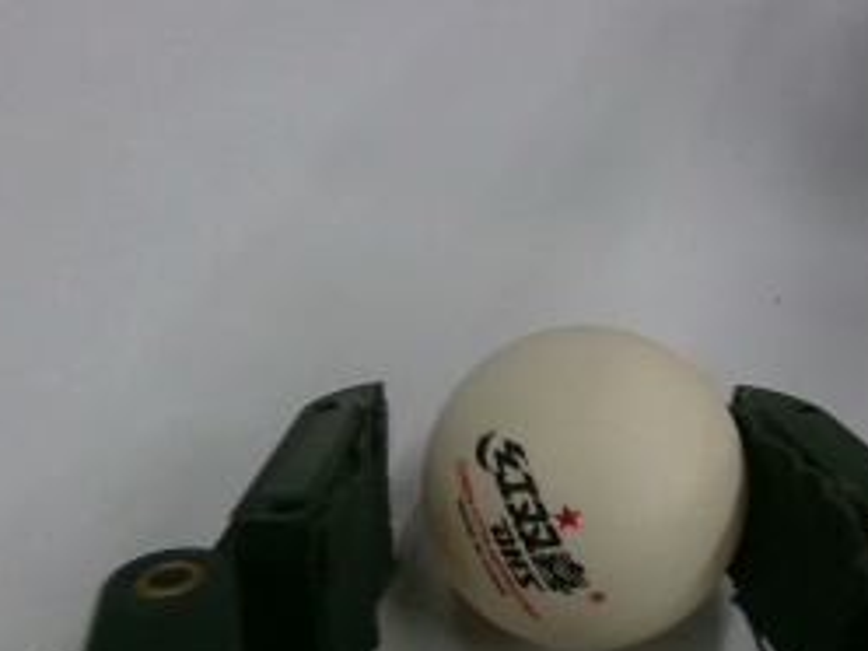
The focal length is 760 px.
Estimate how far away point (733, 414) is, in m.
0.088
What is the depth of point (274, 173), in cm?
15.0
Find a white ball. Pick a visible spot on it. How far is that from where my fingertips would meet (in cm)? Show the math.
Where the fingertips would meet: pixel (551, 472), depth ≈ 11.4 cm
White ball: pixel (586, 456), depth ≈ 6.9 cm
Forward = object depth - fingertip depth = 6.9 - 11.4 = -4.5 cm
Right of the fingertips ≈ -0.1 cm
Down from the fingertips ≈ -0.4 cm
Total distance = √(forward² + right² + down²) = √((-4.5)² + (-0.1)² + (-0.4)²) = 4.5 cm
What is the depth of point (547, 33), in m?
0.176
